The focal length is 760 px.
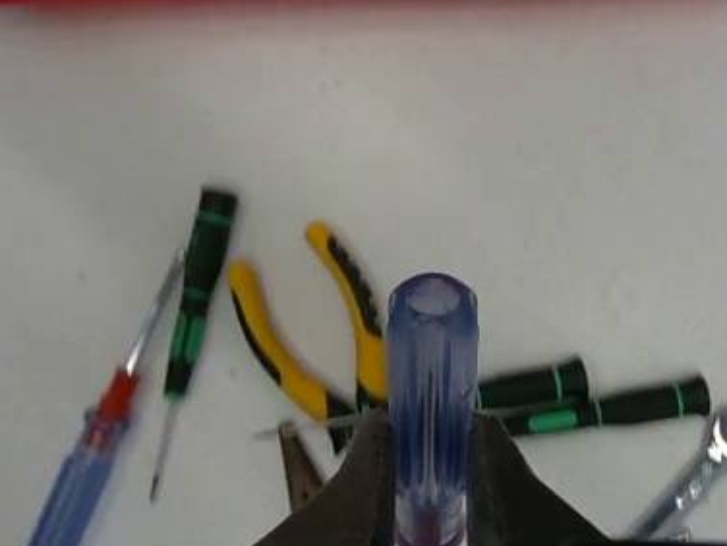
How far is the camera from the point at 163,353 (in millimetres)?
361

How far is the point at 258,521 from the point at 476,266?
153 millimetres

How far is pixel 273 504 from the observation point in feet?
1.141

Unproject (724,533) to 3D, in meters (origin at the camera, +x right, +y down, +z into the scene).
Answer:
(0.160, 0.115, 0.316)

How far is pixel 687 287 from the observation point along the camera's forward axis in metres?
0.327

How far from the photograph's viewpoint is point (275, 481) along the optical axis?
348 mm

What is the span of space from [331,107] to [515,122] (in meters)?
0.085

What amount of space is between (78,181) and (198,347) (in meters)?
0.099

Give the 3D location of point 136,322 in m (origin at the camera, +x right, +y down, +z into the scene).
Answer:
(-0.105, 0.023, 0.364)

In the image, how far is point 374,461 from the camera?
114mm

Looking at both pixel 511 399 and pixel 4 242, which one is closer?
pixel 511 399

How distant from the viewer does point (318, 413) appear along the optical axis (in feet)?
1.108

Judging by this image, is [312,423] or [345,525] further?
[312,423]

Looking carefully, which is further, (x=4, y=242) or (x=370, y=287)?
(x=4, y=242)

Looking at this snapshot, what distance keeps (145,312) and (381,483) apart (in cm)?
27.8

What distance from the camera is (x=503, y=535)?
0.083 metres

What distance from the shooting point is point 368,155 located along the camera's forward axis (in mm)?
353

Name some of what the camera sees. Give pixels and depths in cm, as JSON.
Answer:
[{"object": "blue screwdriver", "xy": [432, 378], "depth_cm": 12.5}]
